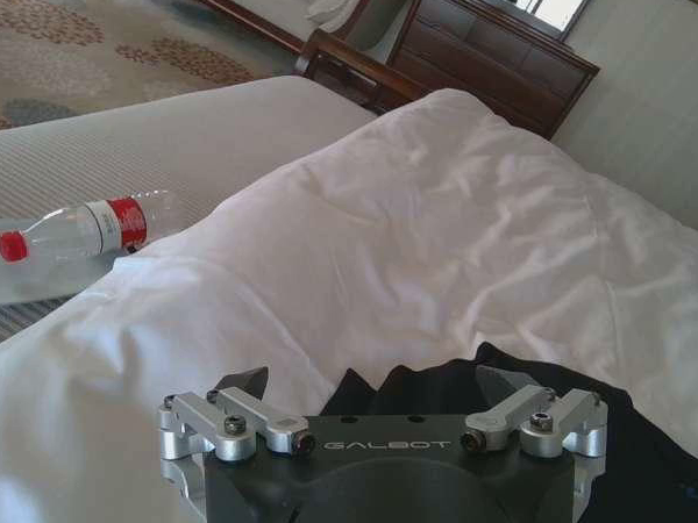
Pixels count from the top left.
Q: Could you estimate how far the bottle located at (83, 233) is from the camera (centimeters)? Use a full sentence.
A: Seen from the camera, the bottle located at (83, 233) lies at a depth of 52 centimetres.
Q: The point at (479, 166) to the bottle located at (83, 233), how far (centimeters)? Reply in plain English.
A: Straight-line distance, the point at (479, 166) to the bottle located at (83, 233): 73 centimetres.
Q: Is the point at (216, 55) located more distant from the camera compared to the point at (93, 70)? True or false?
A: true
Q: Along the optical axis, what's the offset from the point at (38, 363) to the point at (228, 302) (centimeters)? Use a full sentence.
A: Behind the point at (38, 363), at a greater camera distance, sits the point at (228, 302), by 8 centimetres.
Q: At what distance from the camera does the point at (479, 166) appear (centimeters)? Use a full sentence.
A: From the look of it, the point at (479, 166) is 94 centimetres from the camera.
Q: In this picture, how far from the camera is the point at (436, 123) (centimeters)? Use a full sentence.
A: The depth at the point at (436, 123) is 103 centimetres.
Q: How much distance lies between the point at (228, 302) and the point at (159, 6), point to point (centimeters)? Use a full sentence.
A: In the real scene, the point at (228, 302) and the point at (159, 6) are separated by 347 centimetres, point to point.
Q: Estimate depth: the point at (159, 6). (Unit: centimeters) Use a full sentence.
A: Along the camera's viewing axis, the point at (159, 6) is 308 centimetres out.
